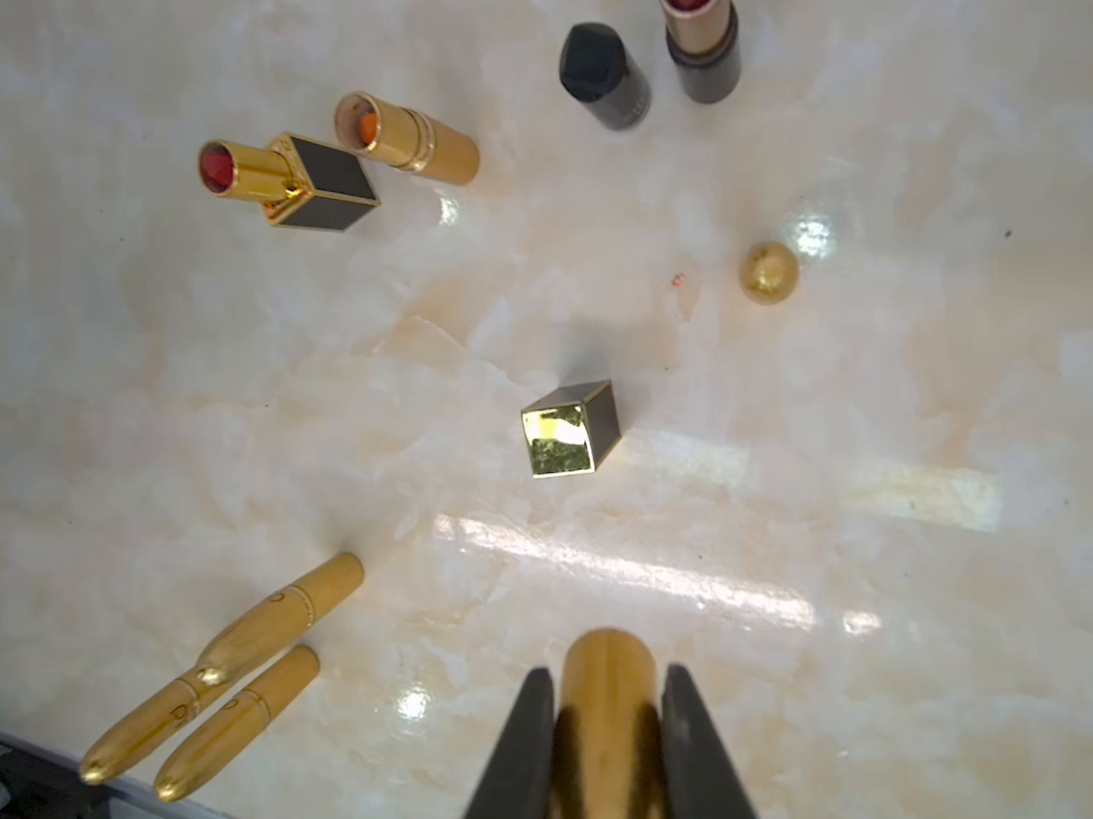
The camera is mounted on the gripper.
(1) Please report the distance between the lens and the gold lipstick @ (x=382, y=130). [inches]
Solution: ~6.4 in
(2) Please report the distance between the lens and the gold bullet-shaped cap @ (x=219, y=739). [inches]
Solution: ~9.1 in
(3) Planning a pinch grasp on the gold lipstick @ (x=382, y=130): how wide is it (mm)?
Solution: ~18 mm
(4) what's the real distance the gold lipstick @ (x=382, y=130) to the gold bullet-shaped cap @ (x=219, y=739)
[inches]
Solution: ~9.3 in
